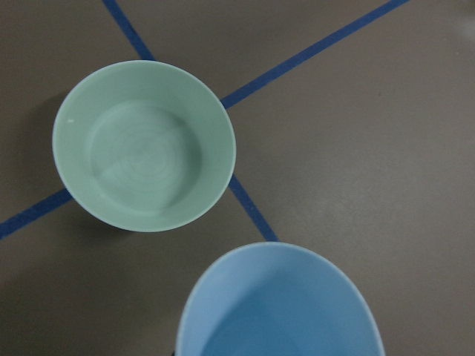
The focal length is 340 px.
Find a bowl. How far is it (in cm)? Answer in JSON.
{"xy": [144, 142], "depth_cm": 26.4}
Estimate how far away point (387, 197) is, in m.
0.319
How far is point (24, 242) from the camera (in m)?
0.234
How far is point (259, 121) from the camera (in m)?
0.296
